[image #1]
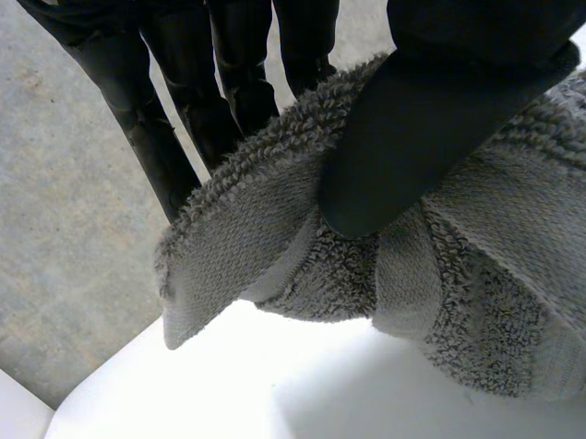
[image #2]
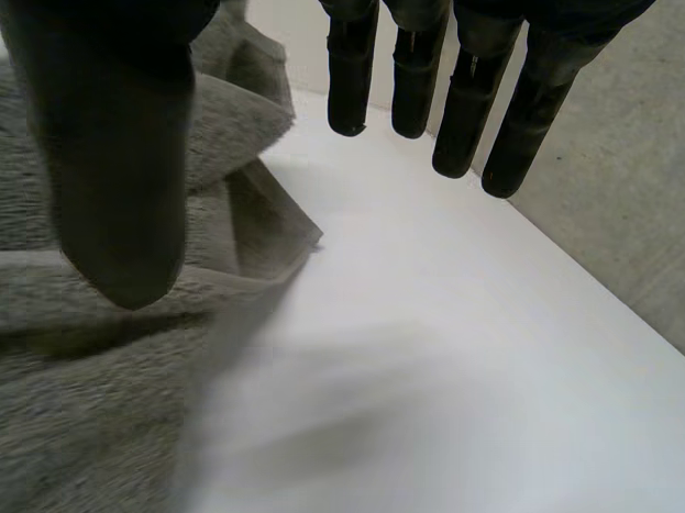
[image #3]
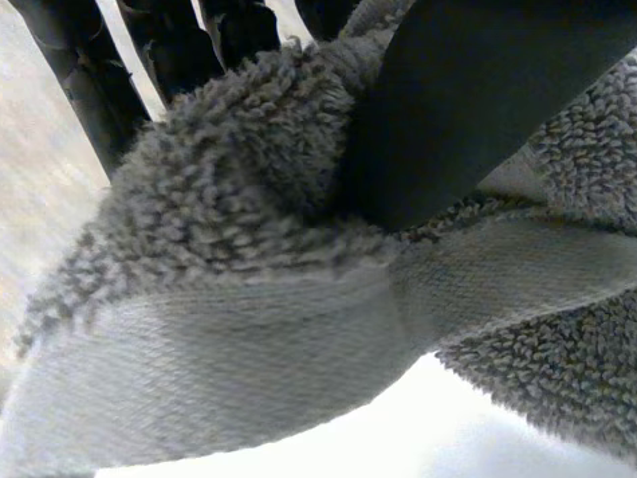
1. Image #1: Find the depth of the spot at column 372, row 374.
25.4 centimetres
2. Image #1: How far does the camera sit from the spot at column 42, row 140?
55.5 centimetres
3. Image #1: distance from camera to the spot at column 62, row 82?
55.5 centimetres
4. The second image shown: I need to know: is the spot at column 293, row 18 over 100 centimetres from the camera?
No
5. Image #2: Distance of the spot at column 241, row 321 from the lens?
29.3 centimetres
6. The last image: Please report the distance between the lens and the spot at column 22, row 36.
50.4 centimetres
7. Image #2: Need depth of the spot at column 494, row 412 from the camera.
31.9 centimetres
